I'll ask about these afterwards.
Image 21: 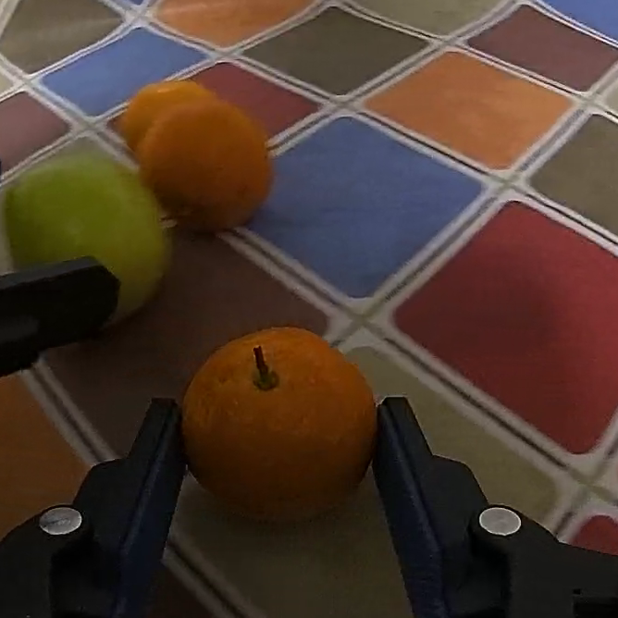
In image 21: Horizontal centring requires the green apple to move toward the right.
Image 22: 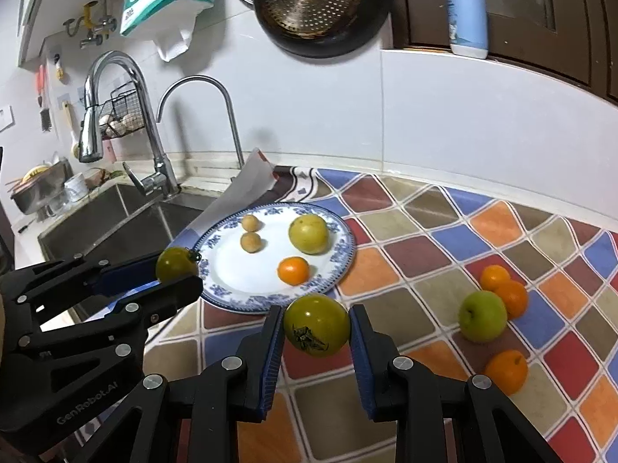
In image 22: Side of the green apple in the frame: right.
